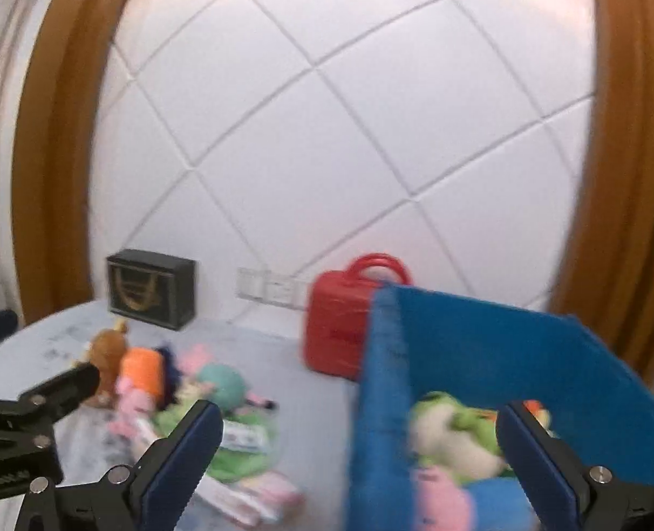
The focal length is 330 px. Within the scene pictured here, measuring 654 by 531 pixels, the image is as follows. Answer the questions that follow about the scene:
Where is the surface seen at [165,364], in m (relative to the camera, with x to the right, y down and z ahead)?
(-0.369, 0.212, 0.666)

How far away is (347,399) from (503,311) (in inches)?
14.87

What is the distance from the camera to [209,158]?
0.83 metres

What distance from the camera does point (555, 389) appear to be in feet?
1.60

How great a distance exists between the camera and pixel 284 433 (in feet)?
1.84

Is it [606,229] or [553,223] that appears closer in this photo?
[606,229]

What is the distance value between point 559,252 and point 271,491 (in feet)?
2.83

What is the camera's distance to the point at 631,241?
1.792ft

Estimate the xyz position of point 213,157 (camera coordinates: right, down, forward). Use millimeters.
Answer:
(-308, -295, 831)

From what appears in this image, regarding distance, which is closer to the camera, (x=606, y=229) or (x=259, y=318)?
(x=606, y=229)

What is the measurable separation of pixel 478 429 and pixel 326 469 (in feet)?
0.86

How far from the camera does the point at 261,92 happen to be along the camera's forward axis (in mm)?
769

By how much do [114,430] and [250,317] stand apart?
1.738 ft

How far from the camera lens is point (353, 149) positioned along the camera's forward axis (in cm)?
77.2

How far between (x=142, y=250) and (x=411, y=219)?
31.52 inches

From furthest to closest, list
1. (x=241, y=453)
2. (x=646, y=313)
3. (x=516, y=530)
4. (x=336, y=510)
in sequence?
(x=646, y=313) → (x=241, y=453) → (x=336, y=510) → (x=516, y=530)

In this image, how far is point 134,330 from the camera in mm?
812

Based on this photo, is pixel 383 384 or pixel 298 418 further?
pixel 298 418

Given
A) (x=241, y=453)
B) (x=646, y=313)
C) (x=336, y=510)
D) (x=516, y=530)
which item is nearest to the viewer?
(x=516, y=530)

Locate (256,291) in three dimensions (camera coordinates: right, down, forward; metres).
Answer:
(-0.194, 0.070, 0.901)

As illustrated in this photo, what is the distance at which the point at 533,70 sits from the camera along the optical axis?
62.6 cm

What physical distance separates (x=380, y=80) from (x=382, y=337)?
0.64 metres

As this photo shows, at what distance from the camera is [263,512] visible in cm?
34.5
